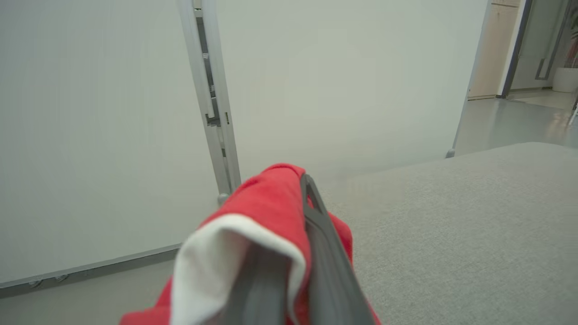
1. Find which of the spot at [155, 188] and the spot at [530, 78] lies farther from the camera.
the spot at [530, 78]
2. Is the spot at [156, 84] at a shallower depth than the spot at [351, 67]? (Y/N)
Y
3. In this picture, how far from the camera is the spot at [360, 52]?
70.9 centimeters
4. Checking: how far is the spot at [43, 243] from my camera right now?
62.6 centimeters
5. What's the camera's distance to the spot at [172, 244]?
76.0 centimeters
